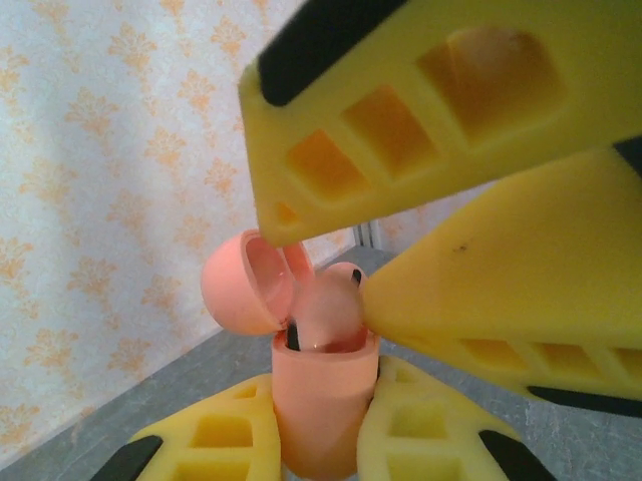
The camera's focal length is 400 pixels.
Does pixel (150, 247) appear deeper in the image than the coral-pink charging case located at (321, 400)? Return a boolean.
Answer: True
Does pixel (188, 334) appear deeper in the image than pixel (217, 277)? Return a boolean.
Answer: True
Does pixel (119, 349) appear deeper in the image than pixel (455, 306)? Return a boolean.
Answer: True
Does pixel (150, 278) appear deeper in the image than pixel (441, 370)? Return a boolean.
Answer: True
